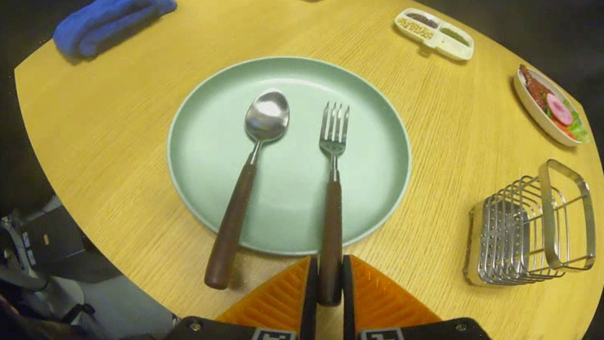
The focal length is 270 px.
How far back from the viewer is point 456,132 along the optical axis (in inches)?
10.61

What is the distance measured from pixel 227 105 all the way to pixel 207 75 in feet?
0.239

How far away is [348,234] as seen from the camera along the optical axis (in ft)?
0.589

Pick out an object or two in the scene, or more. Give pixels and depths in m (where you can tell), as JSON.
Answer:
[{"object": "pale green plate", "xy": [224, 176], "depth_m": 0.206}, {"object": "divided snack tray", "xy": [435, 34], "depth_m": 0.377}, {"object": "wire cutlery holder", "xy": [530, 229]}, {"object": "folded blue cloth", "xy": [112, 20]}, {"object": "fork", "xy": [332, 193], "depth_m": 0.190}]

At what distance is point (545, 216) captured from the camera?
0.389ft

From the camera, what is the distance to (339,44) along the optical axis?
1.107ft

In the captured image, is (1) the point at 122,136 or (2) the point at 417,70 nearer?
(1) the point at 122,136

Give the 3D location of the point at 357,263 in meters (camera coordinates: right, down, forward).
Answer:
(0.029, 0.058, 0.134)

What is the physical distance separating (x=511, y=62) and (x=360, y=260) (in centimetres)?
62.9

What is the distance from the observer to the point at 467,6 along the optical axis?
44.5 centimetres

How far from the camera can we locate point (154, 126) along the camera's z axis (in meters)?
0.230

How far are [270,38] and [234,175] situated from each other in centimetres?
24.1

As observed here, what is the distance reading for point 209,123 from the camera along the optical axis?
0.226 metres

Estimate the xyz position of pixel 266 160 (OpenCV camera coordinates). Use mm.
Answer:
(-30, -9, 220)

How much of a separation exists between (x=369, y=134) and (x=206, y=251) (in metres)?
0.180

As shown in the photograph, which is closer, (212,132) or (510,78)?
(212,132)

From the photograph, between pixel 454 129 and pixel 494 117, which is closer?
pixel 454 129

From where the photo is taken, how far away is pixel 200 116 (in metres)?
0.223
